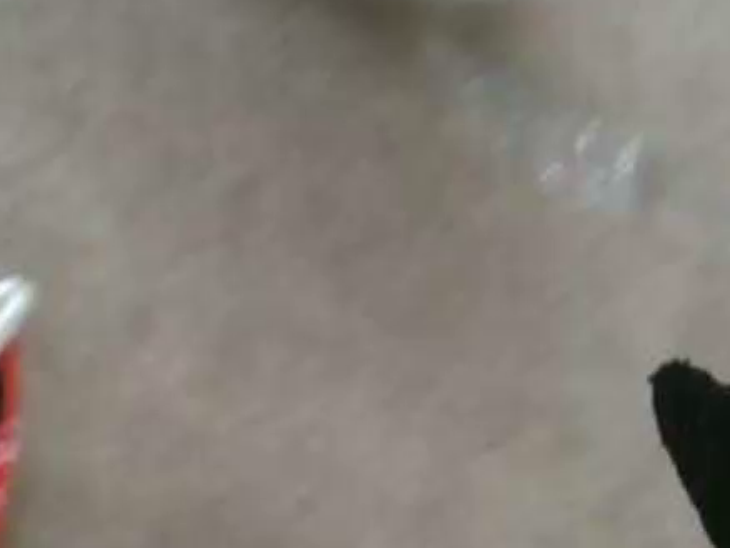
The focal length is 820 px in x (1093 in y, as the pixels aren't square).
> Between the surface at <220, 252> and the surface at <630, 19>, which is nearer the lens?
surface at <220, 252>
> Where along the depth axis is the surface at <507, 205>, counting from the camera (centimeters)? Number only.
46.6
> What's the distance to the surface at <654, 184> from the camera position (centimeters)? Number only.
53.1
> Could you estimate how far the surface at <350, 377> is from the camera (centimeters)? Number only.
38.1
> Give me the range from the camera to the surface at <627, 150>. Answer in centimeters. Number only.
53.1
> distance camera the surface at <172, 30>
Answer in centimeters. Number only.
40.4
> What's the length of the vector from the surface at <654, 184> to the surface at <627, 150> (centimeters)? Number only.
2.3
